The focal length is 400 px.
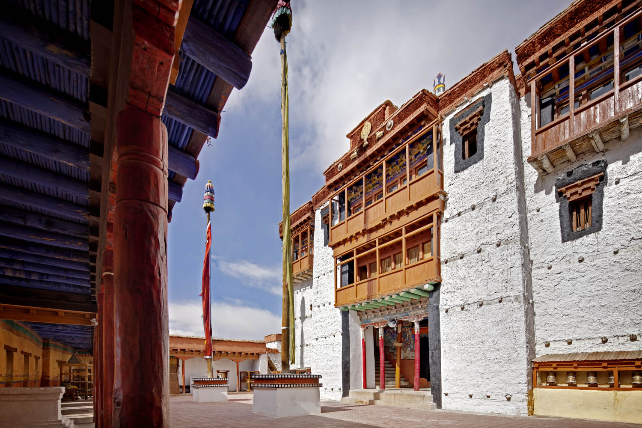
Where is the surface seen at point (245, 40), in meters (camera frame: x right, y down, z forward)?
(-0.59, -1.37, 3.19)

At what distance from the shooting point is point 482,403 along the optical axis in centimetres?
1044

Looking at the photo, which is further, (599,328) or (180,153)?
(599,328)

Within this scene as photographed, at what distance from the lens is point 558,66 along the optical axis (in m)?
10.3

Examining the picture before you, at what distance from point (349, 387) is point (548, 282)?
9.28 metres

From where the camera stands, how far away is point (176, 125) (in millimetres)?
4516

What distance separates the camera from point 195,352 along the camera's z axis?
932 inches

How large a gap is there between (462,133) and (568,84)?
3.10 metres

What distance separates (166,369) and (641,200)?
10.2 metres

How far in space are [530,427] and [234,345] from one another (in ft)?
69.9

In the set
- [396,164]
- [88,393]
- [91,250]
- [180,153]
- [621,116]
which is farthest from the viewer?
[88,393]

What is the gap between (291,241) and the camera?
11289mm

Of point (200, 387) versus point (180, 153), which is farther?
point (200, 387)

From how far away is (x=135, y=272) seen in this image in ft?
7.04

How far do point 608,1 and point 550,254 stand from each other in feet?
20.0

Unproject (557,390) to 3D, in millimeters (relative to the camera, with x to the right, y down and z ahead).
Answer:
(5282, 3946, 8969)

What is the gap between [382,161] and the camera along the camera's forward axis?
14914 millimetres

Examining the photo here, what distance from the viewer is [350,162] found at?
17.6 meters

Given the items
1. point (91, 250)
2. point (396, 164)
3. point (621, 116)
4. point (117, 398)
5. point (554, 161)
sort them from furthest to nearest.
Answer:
point (396, 164), point (554, 161), point (621, 116), point (91, 250), point (117, 398)

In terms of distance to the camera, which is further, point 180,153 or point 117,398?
point 180,153

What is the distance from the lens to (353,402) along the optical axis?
1494 cm

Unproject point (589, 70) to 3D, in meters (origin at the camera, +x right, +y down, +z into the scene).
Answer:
(6.73, -3.59, 10.08)

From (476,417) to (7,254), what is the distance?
34.9 feet
